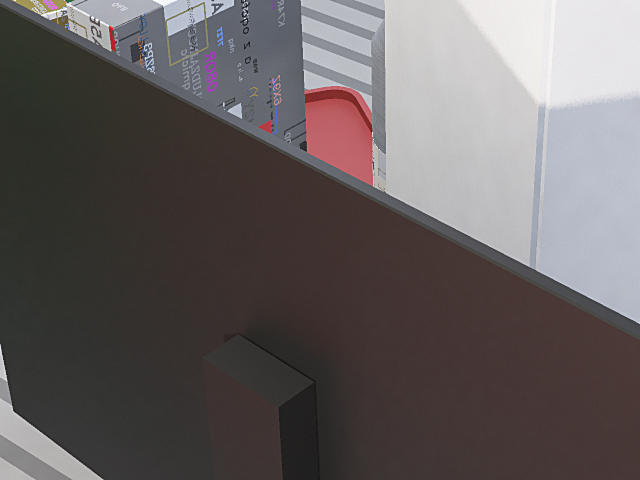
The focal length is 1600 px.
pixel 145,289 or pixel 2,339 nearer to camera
pixel 145,289
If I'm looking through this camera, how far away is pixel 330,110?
about 1.519 meters
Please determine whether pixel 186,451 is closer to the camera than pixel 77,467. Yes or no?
yes
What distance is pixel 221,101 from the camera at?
about 1.183 meters
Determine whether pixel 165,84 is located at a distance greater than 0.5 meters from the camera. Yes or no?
yes
